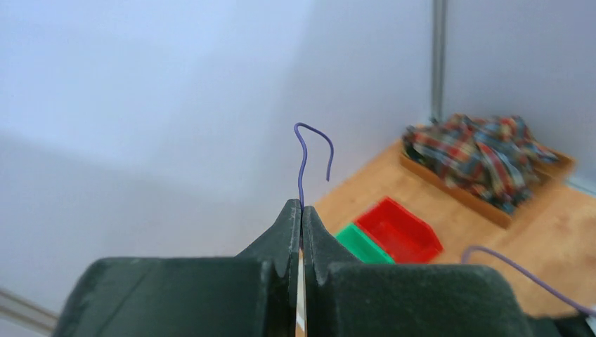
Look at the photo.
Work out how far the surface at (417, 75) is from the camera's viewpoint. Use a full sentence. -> The camera's distance to the surface at (417, 75) comes out to 0.954 m.
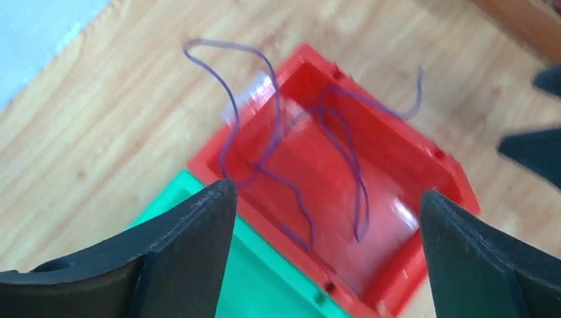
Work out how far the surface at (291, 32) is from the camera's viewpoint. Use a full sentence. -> The camera's distance to the surface at (291, 32) comes out to 0.385 m.
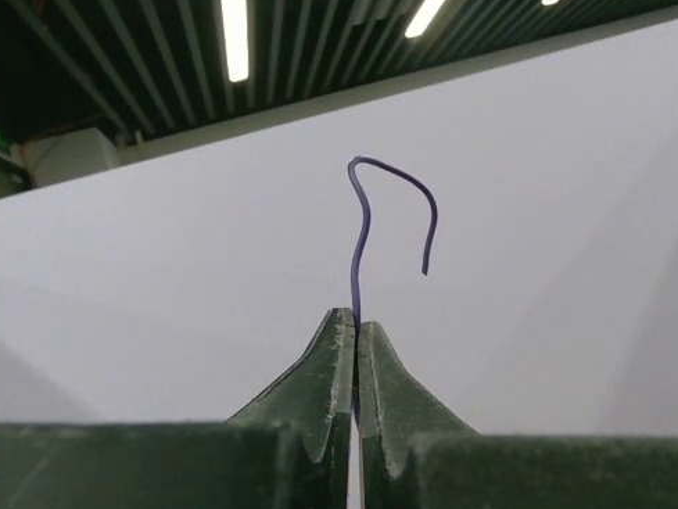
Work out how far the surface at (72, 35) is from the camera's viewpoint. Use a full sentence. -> The camera's distance to the surface at (72, 35) comes out to 2.644 m.
